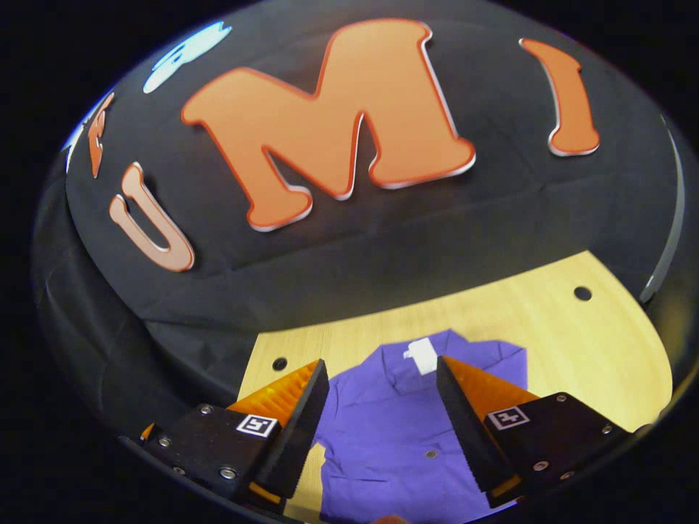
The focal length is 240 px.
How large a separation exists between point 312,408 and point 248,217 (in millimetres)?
324

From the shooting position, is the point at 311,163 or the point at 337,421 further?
the point at 337,421

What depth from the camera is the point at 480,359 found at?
0.37 m

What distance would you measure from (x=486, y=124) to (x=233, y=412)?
39.1 centimetres

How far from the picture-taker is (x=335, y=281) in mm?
478

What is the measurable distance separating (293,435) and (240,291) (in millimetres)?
497

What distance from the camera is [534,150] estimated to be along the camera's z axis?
0.761 ft

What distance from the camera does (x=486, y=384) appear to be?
0.09 m

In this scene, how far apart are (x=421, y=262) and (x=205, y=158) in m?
0.43

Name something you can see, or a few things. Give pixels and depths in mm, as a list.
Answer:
- white label (423, 354): 444 mm

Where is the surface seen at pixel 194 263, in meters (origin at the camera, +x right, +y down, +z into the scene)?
(-0.340, 0.002, 0.429)

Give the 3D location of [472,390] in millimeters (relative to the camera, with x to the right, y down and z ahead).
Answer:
(59, 72, 87)

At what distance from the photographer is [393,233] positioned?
1.226 ft

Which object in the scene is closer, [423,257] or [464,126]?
[464,126]

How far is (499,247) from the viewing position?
0.40 meters

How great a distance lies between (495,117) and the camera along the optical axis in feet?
0.68

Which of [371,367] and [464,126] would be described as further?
[371,367]

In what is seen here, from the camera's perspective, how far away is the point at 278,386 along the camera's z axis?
4.17 inches
